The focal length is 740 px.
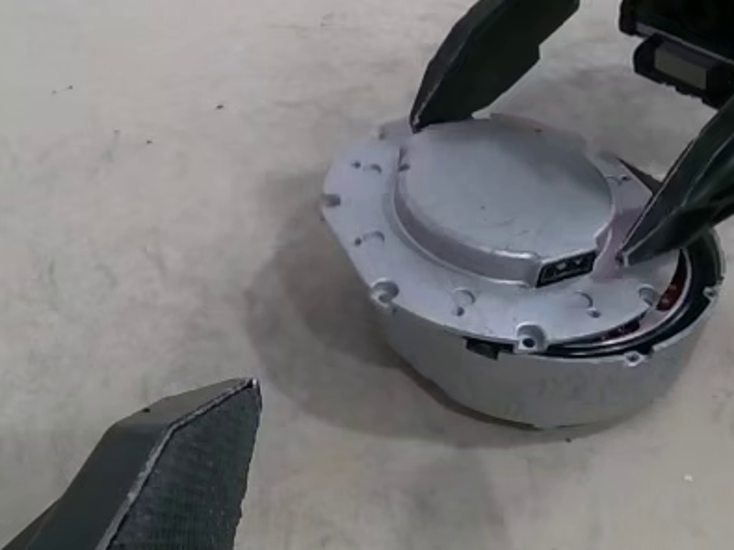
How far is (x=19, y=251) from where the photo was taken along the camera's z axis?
242 mm

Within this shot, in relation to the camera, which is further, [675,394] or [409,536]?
[675,394]

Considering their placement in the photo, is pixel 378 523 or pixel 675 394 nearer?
pixel 378 523

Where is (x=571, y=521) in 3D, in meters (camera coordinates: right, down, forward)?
(0.049, 0.059, 0.168)

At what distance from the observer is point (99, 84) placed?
318 millimetres

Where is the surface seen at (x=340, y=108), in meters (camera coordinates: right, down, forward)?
(-0.010, -0.066, 0.304)

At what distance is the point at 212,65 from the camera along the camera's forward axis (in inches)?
12.96

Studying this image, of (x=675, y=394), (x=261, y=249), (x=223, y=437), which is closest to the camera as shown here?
(x=223, y=437)

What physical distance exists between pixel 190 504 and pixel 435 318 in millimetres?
101

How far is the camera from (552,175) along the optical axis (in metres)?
0.201

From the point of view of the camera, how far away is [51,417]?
0.194 meters

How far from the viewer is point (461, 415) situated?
0.626 ft

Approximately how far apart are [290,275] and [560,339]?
3.75 inches

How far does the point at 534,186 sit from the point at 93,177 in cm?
15.8

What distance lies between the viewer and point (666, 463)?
0.179m

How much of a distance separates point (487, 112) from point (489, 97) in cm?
7.1

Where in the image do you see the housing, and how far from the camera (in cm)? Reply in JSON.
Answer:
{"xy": [545, 366], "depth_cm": 16.7}

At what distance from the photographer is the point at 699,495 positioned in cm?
17.2
